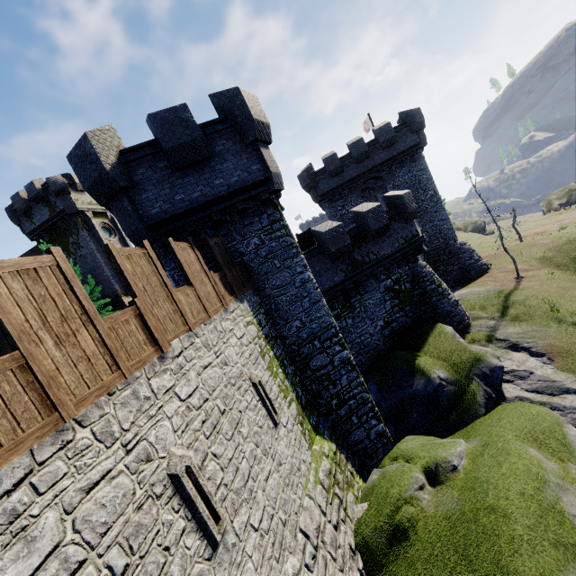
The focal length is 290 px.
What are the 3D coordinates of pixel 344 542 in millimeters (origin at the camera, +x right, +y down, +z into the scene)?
(1550, 7004, 7934)

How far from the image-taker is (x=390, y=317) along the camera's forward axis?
18938mm

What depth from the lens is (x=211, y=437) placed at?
557 centimetres

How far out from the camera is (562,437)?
9688 millimetres

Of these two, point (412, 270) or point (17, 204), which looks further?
point (17, 204)

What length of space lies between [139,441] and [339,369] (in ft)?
29.8

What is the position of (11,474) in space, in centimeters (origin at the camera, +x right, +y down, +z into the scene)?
(-274, 185, 285)

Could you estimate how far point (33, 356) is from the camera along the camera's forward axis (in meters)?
3.39

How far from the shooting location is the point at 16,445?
9.68 feet

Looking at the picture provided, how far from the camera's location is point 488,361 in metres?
14.3

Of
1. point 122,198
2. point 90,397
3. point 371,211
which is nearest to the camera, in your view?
point 90,397

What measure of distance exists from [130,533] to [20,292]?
3.30 metres

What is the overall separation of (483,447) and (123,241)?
37260 millimetres

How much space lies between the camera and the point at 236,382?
716 centimetres

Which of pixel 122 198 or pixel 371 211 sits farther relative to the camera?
pixel 371 211

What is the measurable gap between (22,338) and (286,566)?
6563 mm

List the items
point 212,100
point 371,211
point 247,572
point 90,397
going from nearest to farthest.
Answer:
point 90,397, point 247,572, point 212,100, point 371,211

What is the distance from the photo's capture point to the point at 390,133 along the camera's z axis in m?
25.0

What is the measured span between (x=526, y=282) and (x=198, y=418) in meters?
24.3

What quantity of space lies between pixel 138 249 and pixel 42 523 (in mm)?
4387

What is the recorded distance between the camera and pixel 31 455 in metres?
3.04

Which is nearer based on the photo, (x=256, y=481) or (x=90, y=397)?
(x=90, y=397)

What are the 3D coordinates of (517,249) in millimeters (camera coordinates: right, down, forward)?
(20672, -3439, 25891)
